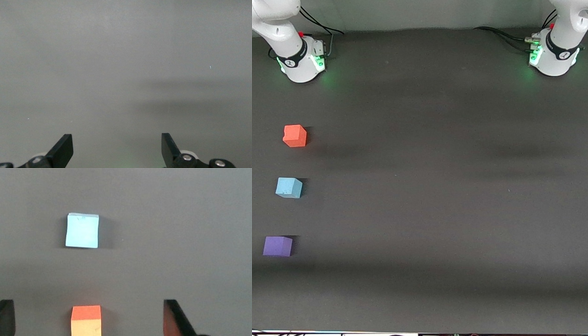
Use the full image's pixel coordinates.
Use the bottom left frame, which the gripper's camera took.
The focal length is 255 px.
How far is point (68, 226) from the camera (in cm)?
50.6
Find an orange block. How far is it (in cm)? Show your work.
Position in the image: (87, 327)
Endpoints: (70, 327), (102, 327)
Apparent size = 102 − 70 = 32 px
Physical size ≈ 6.4 cm
Distance = focal length × physical size / apparent size = 255 × 6.4 / 32 = 51.0 cm
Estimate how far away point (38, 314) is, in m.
0.565
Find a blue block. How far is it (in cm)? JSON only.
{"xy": [83, 231], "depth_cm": 50.7}
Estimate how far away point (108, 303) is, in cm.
56.9
